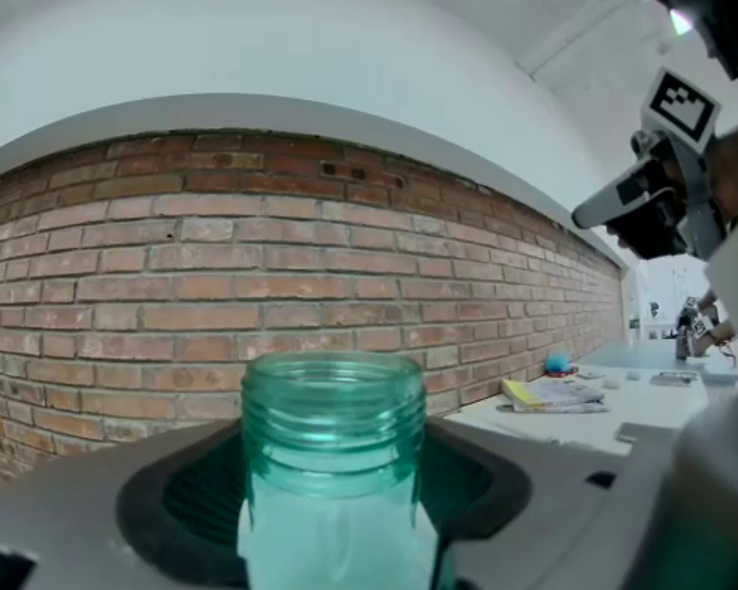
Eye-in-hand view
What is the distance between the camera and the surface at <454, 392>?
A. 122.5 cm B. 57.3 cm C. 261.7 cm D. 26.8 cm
B.
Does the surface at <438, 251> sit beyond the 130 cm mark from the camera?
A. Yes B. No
B.
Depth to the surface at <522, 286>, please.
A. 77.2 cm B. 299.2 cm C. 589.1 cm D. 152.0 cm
A.
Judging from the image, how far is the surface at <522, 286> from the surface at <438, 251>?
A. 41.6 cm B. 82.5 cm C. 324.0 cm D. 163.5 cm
A.
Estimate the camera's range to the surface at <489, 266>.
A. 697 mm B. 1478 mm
A.
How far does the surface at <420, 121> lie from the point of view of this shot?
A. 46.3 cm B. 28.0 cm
A.
